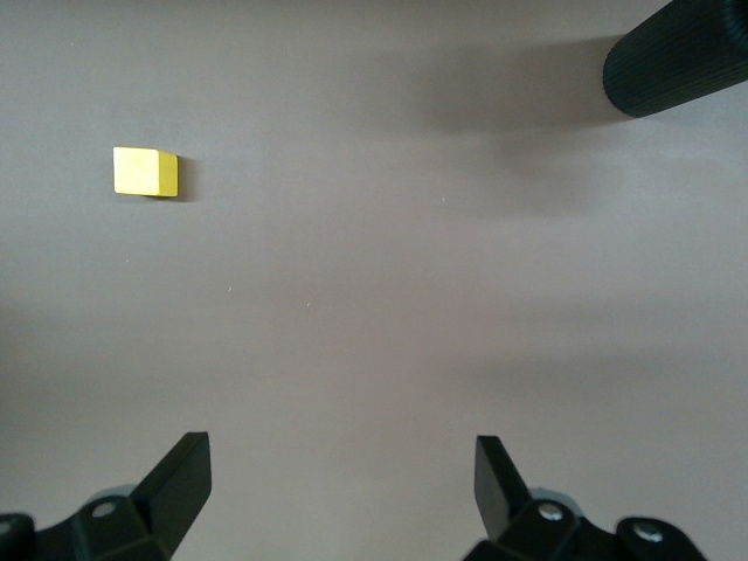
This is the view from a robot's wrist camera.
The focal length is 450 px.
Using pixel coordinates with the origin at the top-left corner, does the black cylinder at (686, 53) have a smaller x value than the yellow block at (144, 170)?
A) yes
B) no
B
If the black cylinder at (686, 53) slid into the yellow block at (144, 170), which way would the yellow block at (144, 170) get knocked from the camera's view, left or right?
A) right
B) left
B
